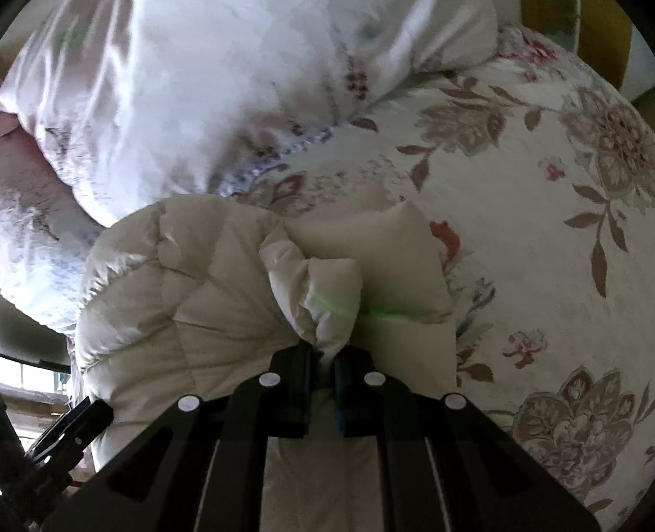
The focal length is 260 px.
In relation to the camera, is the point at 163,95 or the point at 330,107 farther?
the point at 330,107

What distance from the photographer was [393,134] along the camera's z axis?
205 mm

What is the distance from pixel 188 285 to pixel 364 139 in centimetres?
18.7

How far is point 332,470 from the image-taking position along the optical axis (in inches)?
4.02

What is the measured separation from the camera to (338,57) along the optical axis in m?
0.15

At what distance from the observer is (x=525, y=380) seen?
0.12 m

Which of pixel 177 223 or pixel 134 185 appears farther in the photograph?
pixel 134 185

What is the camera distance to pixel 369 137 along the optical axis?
0.21m

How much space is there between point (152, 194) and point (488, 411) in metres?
0.33

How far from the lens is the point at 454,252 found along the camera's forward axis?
160 mm

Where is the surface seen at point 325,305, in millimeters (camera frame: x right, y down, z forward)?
(-1, 15, 100)

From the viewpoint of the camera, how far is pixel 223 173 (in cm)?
21.8

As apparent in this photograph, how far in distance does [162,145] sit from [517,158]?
11.40 inches

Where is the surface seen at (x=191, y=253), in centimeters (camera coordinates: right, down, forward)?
(-7.7, -0.7, 13.4)

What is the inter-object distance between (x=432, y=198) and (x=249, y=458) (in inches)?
7.32

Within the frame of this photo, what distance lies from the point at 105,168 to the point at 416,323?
0.29 meters

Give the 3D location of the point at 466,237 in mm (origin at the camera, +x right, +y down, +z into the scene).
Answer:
(94, -19, 159)

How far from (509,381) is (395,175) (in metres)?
0.17

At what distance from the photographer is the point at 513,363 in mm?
124

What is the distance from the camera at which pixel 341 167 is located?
0.710ft

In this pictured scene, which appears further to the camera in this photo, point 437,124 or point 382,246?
point 437,124
